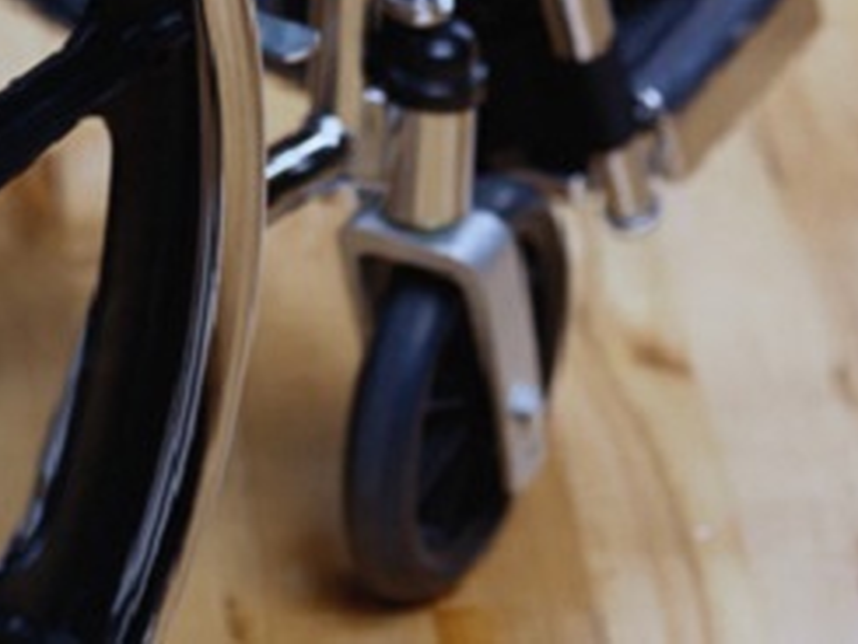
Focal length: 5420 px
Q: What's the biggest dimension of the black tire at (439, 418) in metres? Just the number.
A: 0.18
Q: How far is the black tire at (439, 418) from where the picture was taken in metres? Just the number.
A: 2.28
